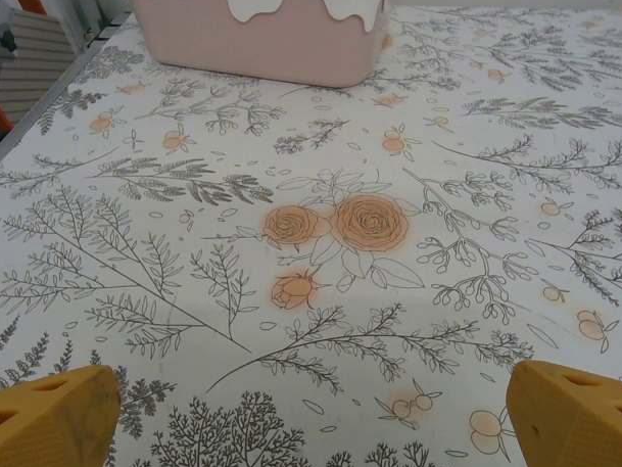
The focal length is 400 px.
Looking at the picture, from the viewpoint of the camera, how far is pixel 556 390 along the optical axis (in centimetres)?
7.7

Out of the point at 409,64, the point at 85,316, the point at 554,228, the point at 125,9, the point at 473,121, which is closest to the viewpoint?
the point at 85,316

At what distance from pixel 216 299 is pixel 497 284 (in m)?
0.130

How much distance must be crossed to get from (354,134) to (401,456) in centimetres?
18.3

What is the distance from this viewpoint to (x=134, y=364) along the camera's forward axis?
16.4cm

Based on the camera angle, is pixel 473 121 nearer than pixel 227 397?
No

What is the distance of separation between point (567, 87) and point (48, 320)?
35.3 cm

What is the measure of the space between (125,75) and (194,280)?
20.9cm

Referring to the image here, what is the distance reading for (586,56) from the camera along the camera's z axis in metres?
0.315

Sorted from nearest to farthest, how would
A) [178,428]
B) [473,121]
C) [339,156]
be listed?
[178,428] < [339,156] < [473,121]

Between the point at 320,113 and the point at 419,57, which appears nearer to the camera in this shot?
the point at 320,113

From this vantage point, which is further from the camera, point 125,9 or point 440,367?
point 125,9

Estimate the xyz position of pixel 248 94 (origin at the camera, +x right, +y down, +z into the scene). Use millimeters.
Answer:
(-45, -100, 289)

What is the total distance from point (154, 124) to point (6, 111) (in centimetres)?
17.6

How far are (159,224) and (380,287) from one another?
119mm

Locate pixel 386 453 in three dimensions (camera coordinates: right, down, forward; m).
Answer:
(0.027, 0.078, 0.143)

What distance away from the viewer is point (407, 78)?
0.299 m

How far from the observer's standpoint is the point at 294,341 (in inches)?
6.68

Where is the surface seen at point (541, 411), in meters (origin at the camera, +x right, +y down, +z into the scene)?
(0.047, 0.036, 0.082)

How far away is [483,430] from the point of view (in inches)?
5.79

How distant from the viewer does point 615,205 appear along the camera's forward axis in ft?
0.710

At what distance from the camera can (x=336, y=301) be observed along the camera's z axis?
0.181 metres

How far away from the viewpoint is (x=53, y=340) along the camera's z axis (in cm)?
17.1
